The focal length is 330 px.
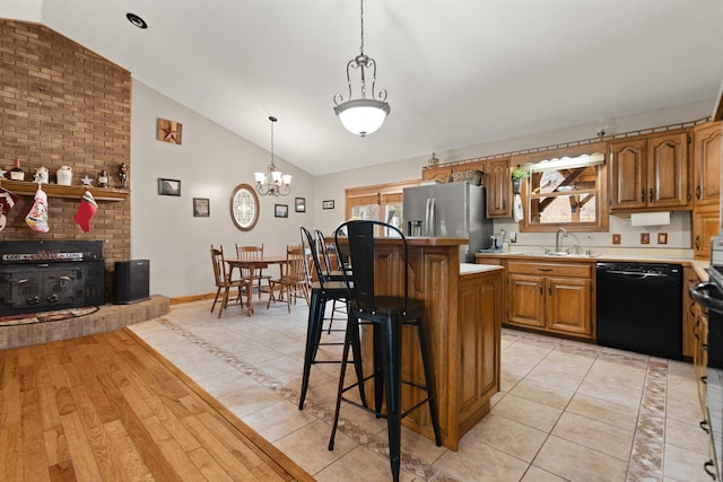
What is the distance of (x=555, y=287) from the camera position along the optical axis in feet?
11.7

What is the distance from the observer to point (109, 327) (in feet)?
13.0

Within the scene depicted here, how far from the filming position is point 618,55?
2891 mm

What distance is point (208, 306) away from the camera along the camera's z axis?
5.21m

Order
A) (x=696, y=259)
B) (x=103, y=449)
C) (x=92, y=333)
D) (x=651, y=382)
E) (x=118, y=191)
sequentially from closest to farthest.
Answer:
(x=103, y=449), (x=651, y=382), (x=696, y=259), (x=92, y=333), (x=118, y=191)

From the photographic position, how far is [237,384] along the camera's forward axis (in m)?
2.50

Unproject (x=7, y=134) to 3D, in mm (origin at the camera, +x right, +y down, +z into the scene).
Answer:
(-4346, -1303, 4055)

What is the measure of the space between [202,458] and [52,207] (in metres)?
4.45

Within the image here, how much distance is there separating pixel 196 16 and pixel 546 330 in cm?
512

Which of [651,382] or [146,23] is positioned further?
[146,23]

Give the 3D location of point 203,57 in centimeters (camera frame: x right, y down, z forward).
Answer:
(-203, -237, 425)

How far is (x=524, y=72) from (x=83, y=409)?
453 centimetres

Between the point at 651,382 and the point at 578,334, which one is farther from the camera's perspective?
the point at 578,334

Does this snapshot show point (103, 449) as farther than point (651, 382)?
No

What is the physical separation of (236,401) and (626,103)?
14.9 ft

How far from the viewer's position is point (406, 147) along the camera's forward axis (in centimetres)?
543

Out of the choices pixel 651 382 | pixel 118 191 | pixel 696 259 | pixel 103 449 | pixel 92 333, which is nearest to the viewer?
pixel 103 449

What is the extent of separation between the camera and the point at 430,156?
213 inches

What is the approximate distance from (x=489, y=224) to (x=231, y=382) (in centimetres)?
372

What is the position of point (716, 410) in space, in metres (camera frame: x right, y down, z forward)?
(1.32, 0.63, 1.23)

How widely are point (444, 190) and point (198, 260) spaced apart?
4243 mm

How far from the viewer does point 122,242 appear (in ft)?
15.9

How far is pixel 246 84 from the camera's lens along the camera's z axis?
461 centimetres
